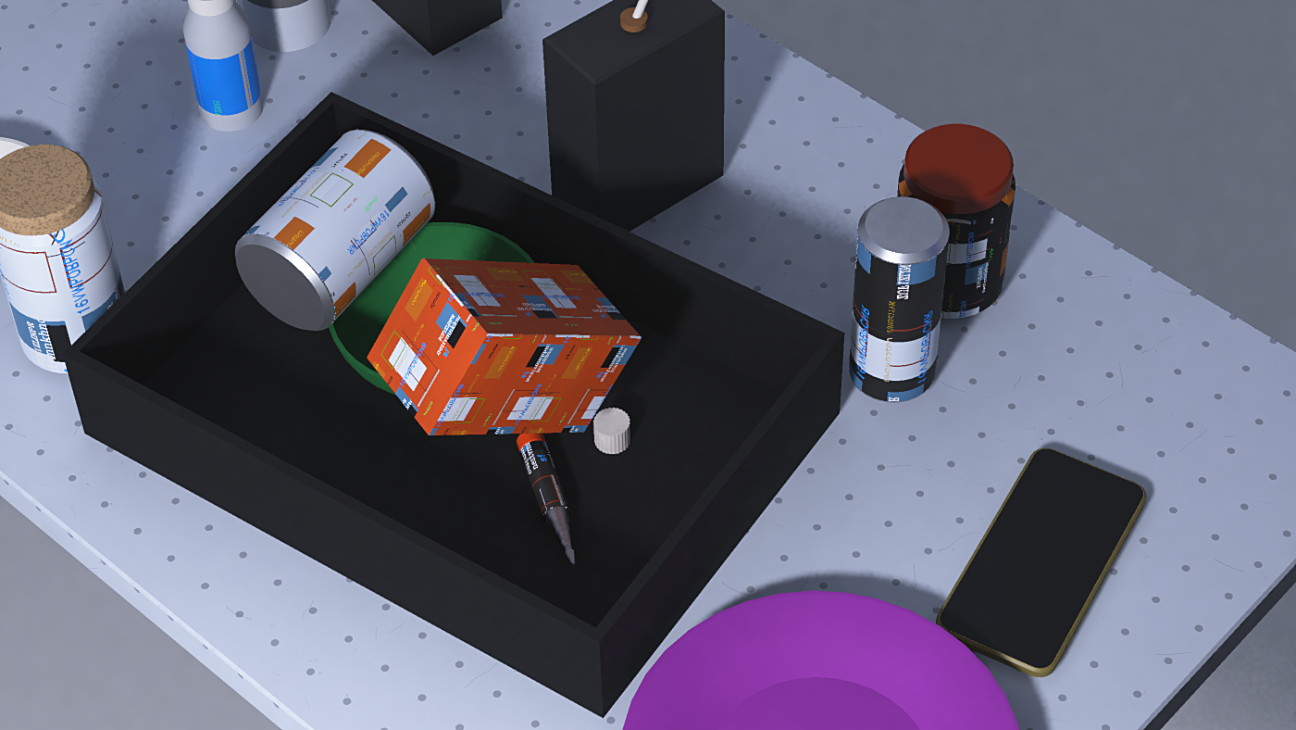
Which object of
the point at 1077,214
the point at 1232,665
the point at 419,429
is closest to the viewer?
the point at 419,429

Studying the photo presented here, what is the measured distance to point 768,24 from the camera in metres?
3.216

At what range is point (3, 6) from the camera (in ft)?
6.257

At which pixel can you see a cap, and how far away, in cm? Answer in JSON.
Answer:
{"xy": [612, 430], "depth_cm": 162.8}

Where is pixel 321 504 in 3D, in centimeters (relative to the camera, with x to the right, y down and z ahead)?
(-18.5, 7.9, 154.1)

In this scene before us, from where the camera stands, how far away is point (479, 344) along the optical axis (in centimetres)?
148.0

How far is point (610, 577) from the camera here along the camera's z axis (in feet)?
5.183

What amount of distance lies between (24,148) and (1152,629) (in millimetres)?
719

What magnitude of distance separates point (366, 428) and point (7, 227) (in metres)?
0.244

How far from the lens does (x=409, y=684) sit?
1.538m

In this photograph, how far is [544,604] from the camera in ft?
4.858

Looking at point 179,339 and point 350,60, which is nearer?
point 179,339

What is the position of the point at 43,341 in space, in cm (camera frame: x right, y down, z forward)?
(-36.9, -1.4, 166.1)

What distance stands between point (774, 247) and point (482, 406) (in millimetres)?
305

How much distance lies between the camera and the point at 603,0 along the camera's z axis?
74.88 inches

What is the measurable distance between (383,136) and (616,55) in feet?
0.491

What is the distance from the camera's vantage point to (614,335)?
1.550m

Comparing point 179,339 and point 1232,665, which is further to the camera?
point 1232,665
